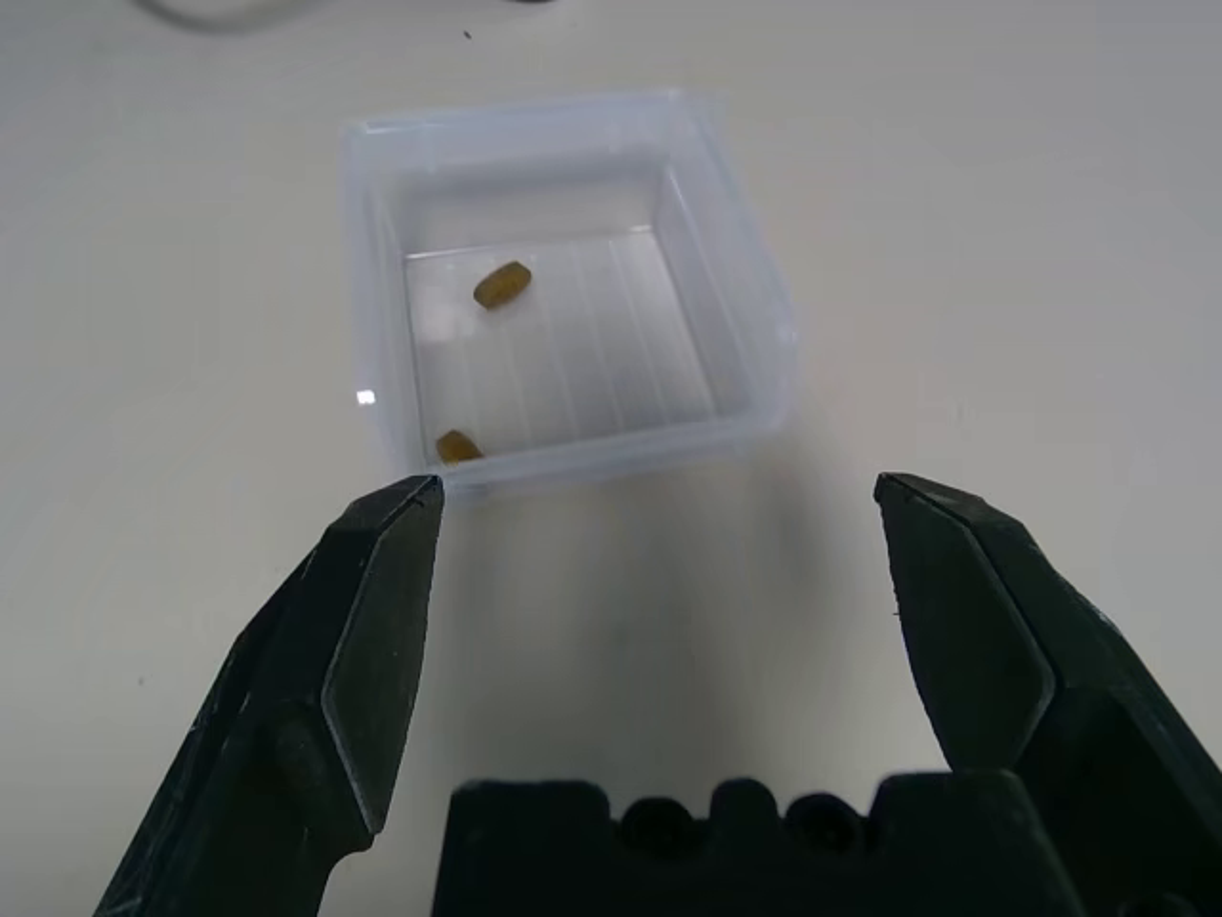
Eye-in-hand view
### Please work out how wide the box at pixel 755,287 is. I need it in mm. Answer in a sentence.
The breadth of the box at pixel 755,287 is about 117 millimeters.

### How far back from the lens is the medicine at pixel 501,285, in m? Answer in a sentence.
From the viewpoint of this photo, the medicine at pixel 501,285 is 0.211 meters away.

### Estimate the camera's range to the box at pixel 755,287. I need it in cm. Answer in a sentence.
The camera is separated from the box at pixel 755,287 by 21.4 centimeters.

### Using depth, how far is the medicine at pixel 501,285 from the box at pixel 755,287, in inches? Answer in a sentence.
Between the medicine at pixel 501,285 and the box at pixel 755,287, the distance is 2.8 inches.

